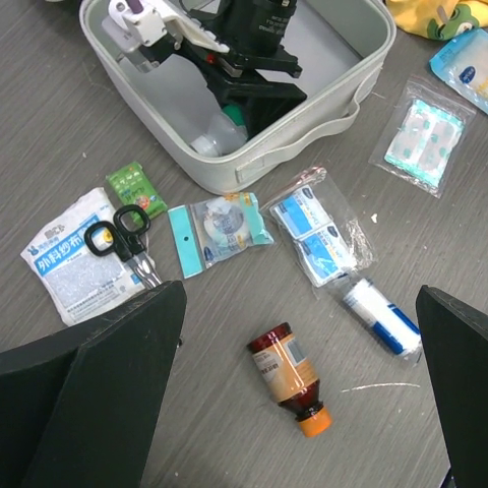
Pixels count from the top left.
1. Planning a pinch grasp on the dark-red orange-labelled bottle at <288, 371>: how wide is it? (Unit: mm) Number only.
41
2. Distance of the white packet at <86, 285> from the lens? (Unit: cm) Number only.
38.0
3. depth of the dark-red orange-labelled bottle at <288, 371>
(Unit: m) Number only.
0.350
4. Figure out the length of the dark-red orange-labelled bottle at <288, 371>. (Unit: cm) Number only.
10.0
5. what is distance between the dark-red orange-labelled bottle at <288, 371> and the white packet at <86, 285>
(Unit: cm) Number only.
21.0
